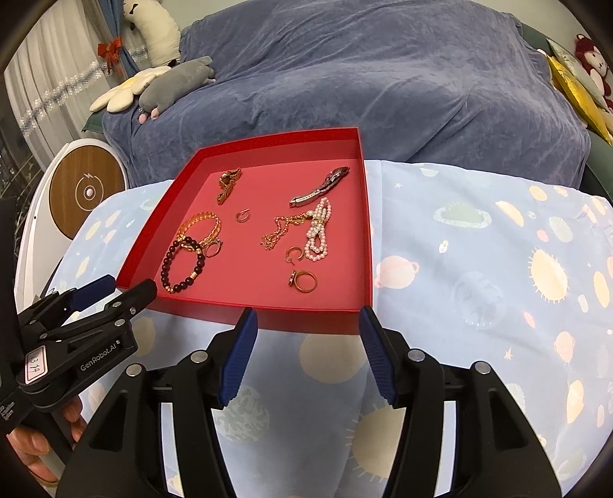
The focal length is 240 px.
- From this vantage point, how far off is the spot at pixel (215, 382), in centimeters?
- 6.6 centimeters
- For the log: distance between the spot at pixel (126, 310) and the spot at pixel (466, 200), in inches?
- 13.2 inches
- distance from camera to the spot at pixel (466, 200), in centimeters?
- 22.4 centimeters
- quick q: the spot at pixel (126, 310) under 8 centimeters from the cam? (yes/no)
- no
